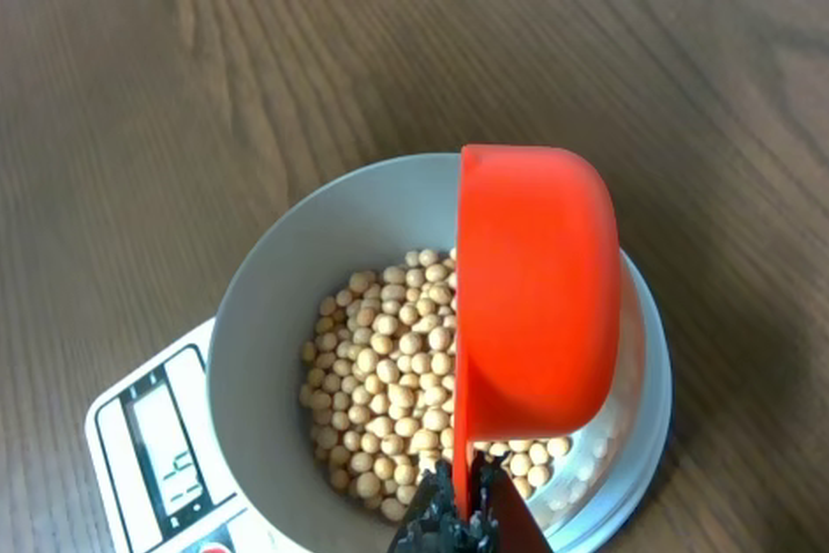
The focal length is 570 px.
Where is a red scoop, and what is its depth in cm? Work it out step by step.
Pixel: (537, 236)
Opposite edges: (457, 330), (616, 333)
Size in the image = √((616 - 457)² + (333 - 330)²) = 159 px
Real size ≈ 2.6 cm
Depth = focal length · real size / size in the image = 570 · 2.6 / 159 = 9.3 cm
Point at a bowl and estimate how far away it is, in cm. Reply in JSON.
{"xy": [381, 212], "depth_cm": 19.0}
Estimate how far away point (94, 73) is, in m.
0.351
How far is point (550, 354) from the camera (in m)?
0.092
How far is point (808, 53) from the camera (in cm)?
26.8
